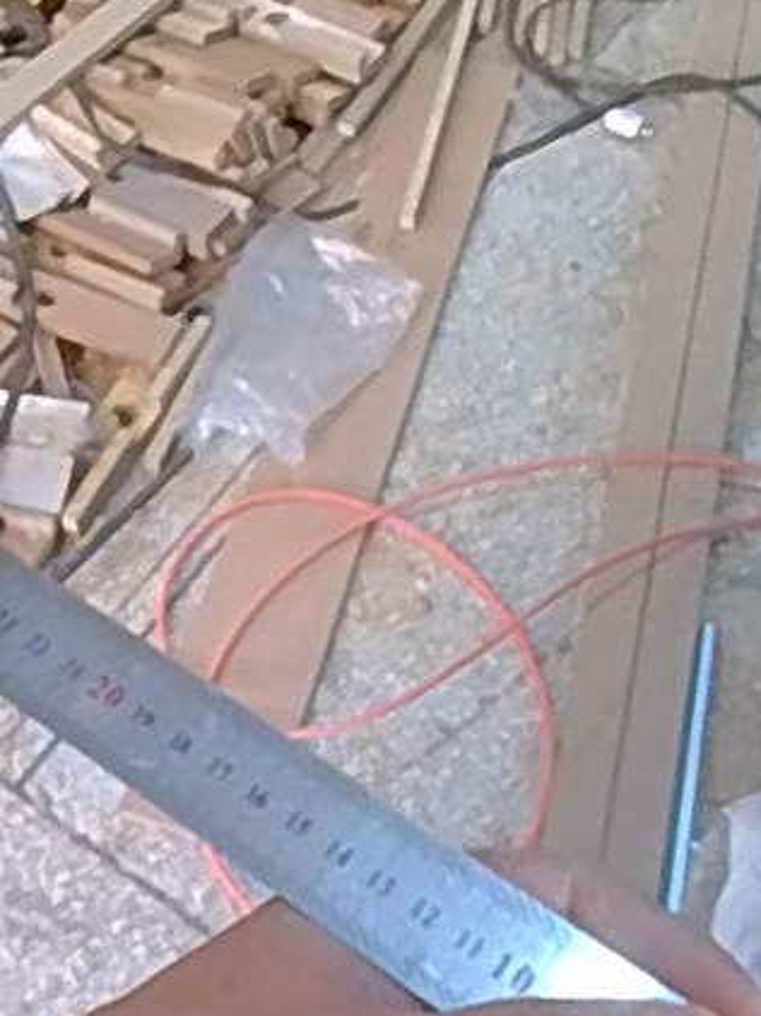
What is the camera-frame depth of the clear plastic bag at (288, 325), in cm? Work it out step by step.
Edge pixels: (315, 223), (204, 445)
Actual size across the line of sight ≈ 27.6 cm
Size in the image = √((315 − 204)² + (445 − 223)²) = 248 px
Focal length ≈ 1590 px
Depth = focal length × actual size / size in the image = 1590 × 27.6 / 248 = 177.0 cm
